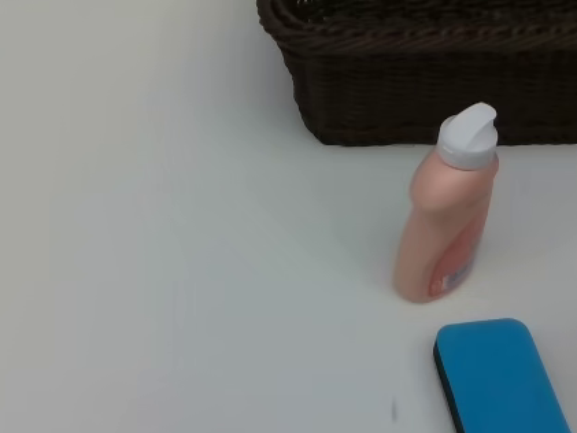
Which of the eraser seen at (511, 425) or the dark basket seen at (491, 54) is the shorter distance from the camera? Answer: The eraser
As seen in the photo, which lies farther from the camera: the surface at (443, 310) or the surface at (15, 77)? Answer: The surface at (15, 77)
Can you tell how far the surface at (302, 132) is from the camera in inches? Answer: 22.6 inches
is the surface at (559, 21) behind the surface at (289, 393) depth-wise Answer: Yes
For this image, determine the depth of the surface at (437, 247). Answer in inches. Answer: 17.2 inches
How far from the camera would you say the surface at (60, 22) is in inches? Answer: 25.3 inches
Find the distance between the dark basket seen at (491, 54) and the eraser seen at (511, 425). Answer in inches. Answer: 8.5 inches
